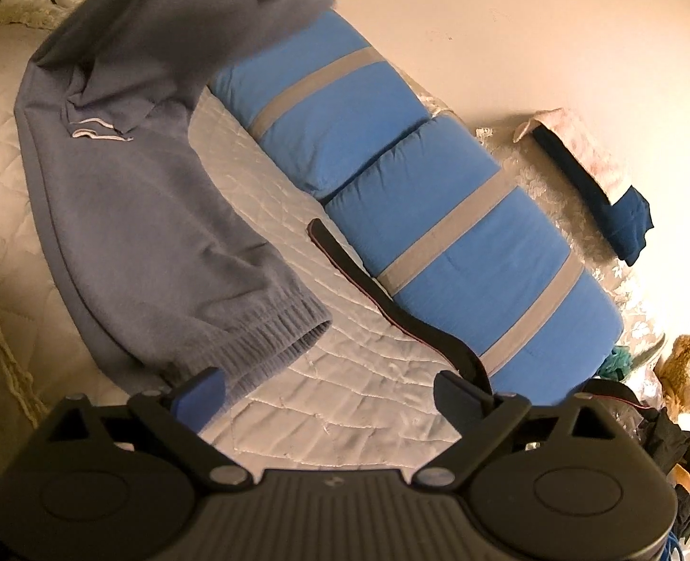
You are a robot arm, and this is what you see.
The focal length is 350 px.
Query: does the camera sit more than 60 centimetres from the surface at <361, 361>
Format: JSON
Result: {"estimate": false}
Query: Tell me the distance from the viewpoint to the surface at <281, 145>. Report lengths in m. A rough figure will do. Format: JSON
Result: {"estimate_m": 0.64}
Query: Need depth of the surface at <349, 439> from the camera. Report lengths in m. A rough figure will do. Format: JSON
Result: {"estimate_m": 0.28}
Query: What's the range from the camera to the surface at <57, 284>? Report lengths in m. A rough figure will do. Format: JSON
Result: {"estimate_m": 0.17}
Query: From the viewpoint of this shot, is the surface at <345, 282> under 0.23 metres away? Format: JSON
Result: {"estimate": false}
